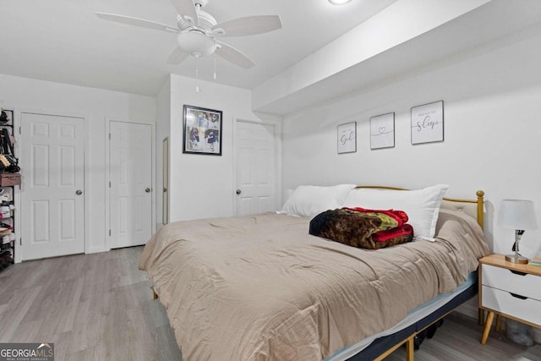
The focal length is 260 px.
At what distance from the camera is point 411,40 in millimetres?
1892

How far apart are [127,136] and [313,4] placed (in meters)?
3.41

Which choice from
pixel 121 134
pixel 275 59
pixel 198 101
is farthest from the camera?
pixel 121 134

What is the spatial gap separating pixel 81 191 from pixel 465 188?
4.70 metres

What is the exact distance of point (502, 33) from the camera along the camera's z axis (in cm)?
185

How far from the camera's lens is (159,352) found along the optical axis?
66.0 inches

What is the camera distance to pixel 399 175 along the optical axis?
2582 millimetres

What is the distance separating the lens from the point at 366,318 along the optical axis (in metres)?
1.14

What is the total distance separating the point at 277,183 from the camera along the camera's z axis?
4.21 metres

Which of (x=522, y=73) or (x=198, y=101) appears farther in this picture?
(x=198, y=101)

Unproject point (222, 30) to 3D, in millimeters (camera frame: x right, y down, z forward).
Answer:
(-313, -988, 1680)

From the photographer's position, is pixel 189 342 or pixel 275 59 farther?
pixel 275 59

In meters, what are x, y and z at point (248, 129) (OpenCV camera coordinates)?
(-0.34, -0.78, 3.93)

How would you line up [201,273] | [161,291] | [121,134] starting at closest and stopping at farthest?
[201,273]
[161,291]
[121,134]

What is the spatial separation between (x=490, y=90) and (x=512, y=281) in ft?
4.57

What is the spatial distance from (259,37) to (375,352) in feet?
8.34

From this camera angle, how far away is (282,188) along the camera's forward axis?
13.8ft

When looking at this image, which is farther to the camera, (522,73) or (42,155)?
(42,155)

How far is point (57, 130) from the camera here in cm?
362

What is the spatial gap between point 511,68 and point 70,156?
502 cm

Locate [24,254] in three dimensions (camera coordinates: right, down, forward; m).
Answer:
(-3.31, 0.99, 3.45)

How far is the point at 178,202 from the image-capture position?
10.7 ft

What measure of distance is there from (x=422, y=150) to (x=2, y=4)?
143 inches
